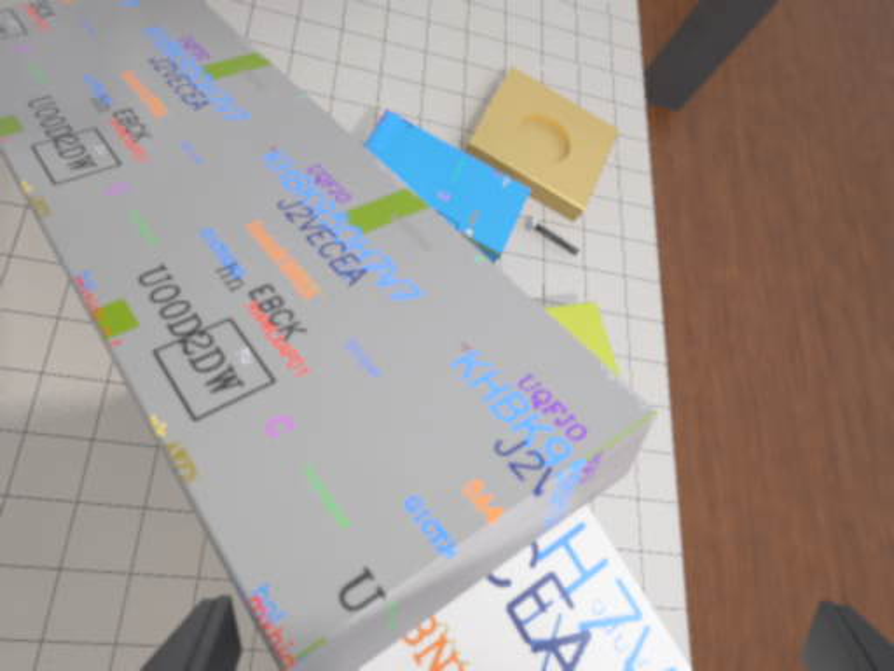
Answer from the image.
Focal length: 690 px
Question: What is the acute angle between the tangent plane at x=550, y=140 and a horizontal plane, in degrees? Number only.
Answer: 1

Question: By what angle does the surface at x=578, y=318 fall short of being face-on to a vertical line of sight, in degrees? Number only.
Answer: 0

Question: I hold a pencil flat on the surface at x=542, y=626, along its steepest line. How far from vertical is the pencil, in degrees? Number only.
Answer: 90

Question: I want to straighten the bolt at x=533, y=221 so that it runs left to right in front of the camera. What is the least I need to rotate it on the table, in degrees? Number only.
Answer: 28

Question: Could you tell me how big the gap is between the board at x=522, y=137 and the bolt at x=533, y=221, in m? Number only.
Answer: 0.011

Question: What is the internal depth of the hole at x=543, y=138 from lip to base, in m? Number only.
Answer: 0.004

